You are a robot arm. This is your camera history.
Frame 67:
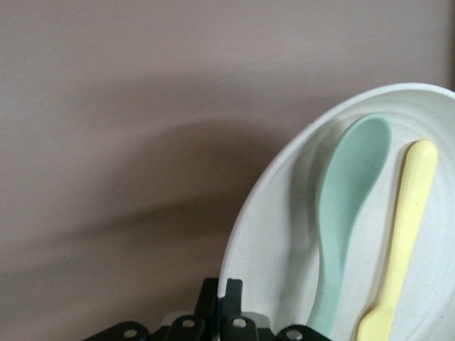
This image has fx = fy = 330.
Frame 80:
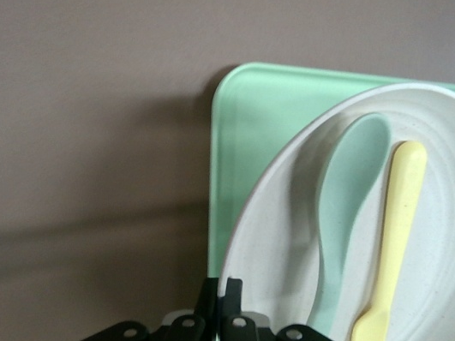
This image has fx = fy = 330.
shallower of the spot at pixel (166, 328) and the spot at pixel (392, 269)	the spot at pixel (166, 328)
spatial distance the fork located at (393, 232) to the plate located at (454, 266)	2.3 inches
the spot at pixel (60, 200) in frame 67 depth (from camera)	8.5 inches
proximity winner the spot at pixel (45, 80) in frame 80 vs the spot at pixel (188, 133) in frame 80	the spot at pixel (45, 80) in frame 80
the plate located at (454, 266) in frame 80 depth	7.4 inches
